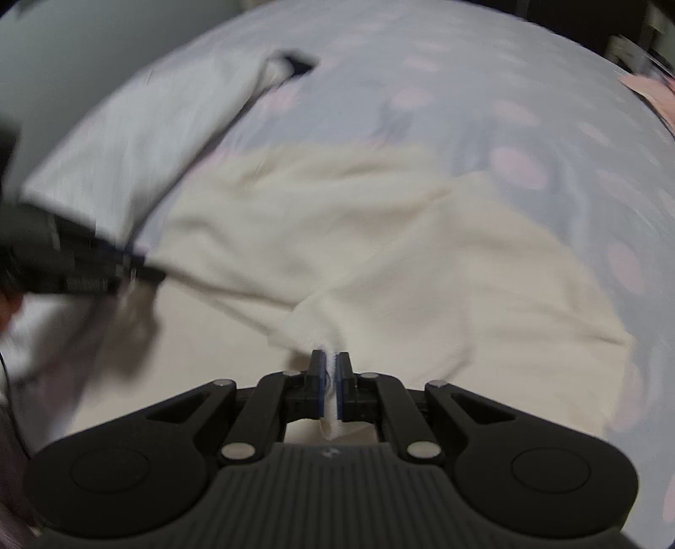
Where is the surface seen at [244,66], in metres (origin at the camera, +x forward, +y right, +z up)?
(0.363, -0.123, 0.306)

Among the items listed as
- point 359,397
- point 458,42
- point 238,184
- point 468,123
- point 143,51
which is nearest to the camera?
point 359,397

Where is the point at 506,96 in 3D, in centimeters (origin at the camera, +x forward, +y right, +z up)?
(38.3, 28.1, 29.6)

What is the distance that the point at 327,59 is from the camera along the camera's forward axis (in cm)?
45.2

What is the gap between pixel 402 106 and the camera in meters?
0.35

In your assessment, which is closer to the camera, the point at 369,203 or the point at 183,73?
the point at 369,203

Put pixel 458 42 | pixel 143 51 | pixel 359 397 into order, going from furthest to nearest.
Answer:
1. pixel 143 51
2. pixel 458 42
3. pixel 359 397

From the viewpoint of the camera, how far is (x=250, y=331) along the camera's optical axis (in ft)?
0.71

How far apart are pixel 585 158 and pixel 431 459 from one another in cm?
47.2

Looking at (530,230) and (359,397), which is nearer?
(359,397)

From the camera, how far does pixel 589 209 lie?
0.26 m

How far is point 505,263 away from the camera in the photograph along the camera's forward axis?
229mm

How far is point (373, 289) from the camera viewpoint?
0.20 metres

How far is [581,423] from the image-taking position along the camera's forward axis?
0.17 metres

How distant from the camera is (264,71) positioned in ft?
1.27

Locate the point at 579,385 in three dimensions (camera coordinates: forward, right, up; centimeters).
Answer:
(18.1, 19.7, -8.2)

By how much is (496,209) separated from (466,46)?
0.55 meters

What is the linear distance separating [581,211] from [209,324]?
1.265 ft

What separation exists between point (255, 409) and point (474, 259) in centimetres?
21.2

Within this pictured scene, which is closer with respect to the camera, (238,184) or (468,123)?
(238,184)

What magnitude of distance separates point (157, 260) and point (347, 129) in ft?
0.80

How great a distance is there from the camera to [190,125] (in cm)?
31.8

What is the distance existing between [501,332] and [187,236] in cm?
26.3
